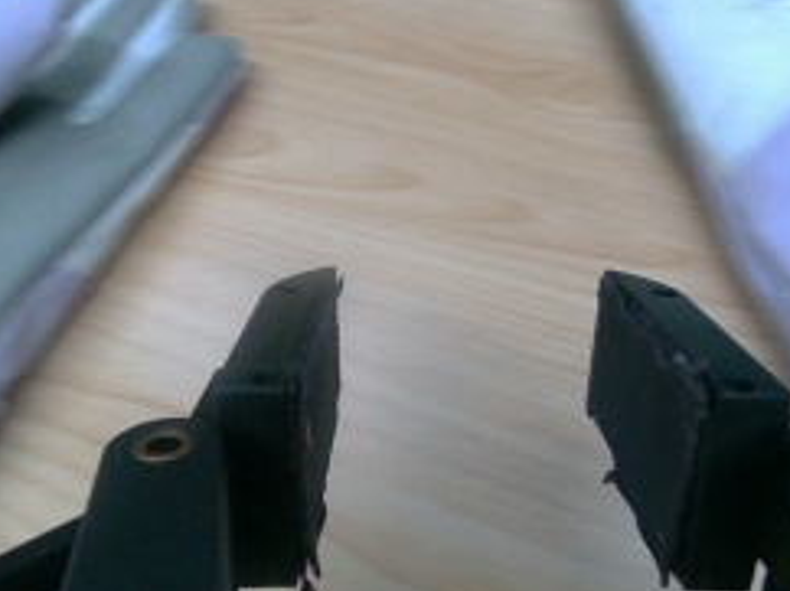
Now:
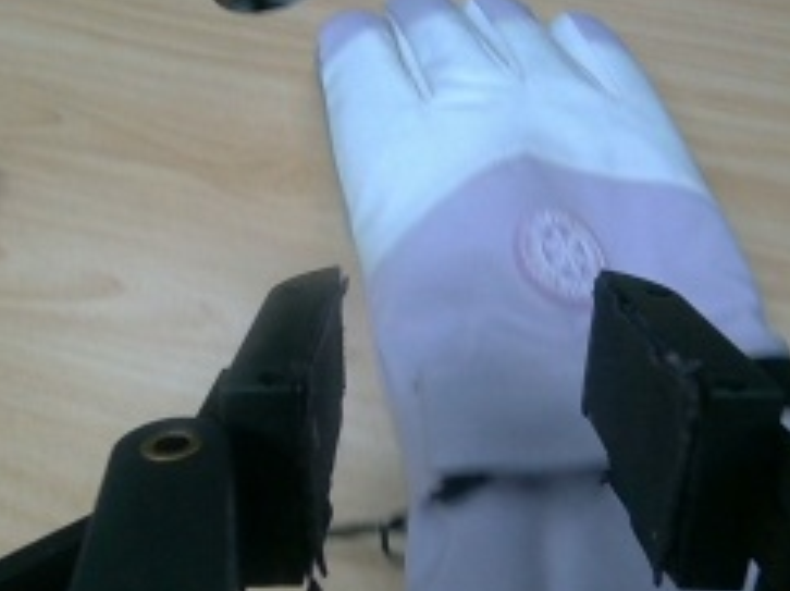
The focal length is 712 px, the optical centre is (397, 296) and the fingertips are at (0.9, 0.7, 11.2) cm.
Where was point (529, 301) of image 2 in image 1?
out of view
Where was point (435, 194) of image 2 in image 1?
out of view
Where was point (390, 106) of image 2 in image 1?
[719, 9]
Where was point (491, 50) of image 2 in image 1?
out of view
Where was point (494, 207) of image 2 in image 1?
out of view
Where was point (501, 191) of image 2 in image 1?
out of view
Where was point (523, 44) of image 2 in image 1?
out of view
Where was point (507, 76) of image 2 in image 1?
out of view
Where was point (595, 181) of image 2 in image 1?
out of view
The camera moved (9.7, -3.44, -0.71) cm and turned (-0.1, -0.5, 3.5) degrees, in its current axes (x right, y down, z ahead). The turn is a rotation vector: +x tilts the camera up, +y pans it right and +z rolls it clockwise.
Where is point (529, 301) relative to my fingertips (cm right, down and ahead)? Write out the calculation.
In image 1: out of view, so can't triangulate
Estimated depth ≈ 17.9 cm
Right of the camera = (x − centre x) × depth ÷ focal length = (529 − 397) × 17.9 ÷ 712 = 3.3 cm
Down from the camera = (y − centre y) × depth ÷ focal length = (301 − 296) × 17.9 ÷ 712 = 0.1 cm
Offset = (right, down, depth) − fingertips = (3.3, 0.1, 17.9) − (0.9, 0.7, 11.2) = (2.4, -0.6, 6.7) cm
Between the fingers? no
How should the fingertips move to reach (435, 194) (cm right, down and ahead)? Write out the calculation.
In image 1: out of view, so can't triangulate
Estimated depth ≈ 19.6 cm
Right of the camera = (x − centre x) × depth ÷ focal length = (435 − 397) × 19.6 ÷ 712 = 1.0 cm
Down from the camera = (y − centre y) × depth ÷ focal length = (194 − 296) × 19.6 ÷ 712 = -2.8 cm
Offset = (right, down, depth) − fingertips = (1.0, -2.8, 19.6) − (0.9, 0.7, 11.2) = (0.1, -3.5, 8.4) cm
Between the fingers? no
